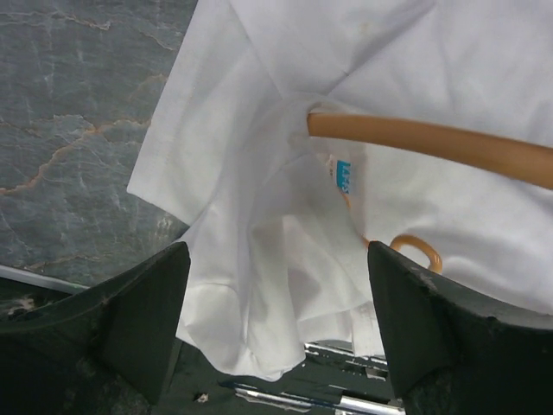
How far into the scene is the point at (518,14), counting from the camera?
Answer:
215 millimetres.
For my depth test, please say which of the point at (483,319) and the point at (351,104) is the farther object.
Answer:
The point at (351,104) is further away.
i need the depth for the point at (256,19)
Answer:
213 millimetres.
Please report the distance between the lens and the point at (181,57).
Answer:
I'd say 217 millimetres.
